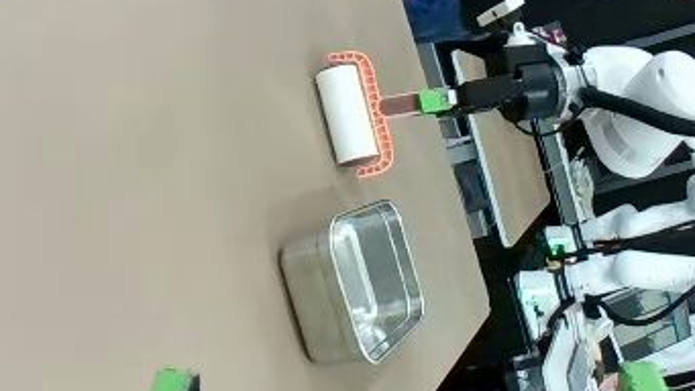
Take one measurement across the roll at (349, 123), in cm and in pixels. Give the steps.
Real size ≈ 10.6 cm
Edges: (334, 65), (360, 163)
Apparent size = √((360 − 334)² + (163 − 65)²) = 101 px
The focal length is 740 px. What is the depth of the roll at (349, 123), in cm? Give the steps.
Depth = focal length × real size ÷ apparent size = 740 × 10.6 ÷ 101 = 77.7 cm
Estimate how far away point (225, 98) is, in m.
0.593
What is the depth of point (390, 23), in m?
1.108
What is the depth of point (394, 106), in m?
0.844
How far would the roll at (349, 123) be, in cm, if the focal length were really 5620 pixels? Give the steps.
Depth = focal length × real size ÷ apparent size = 5620 × 10.6 ÷ 101 = 589.8 cm
